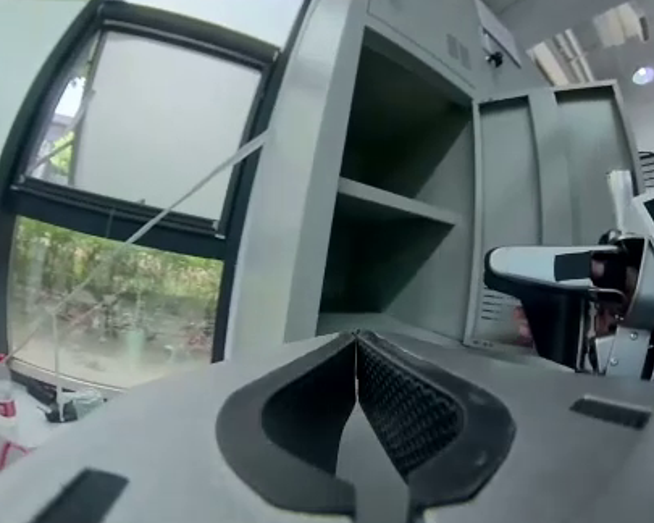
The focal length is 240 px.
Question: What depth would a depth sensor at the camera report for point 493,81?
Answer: 363 millimeters

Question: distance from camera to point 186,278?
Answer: 848 millimeters

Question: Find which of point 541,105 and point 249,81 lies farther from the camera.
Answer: point 249,81

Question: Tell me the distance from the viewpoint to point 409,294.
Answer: 479 millimeters

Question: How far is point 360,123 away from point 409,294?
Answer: 410 millimeters

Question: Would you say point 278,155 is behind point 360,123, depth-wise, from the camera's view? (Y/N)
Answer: N

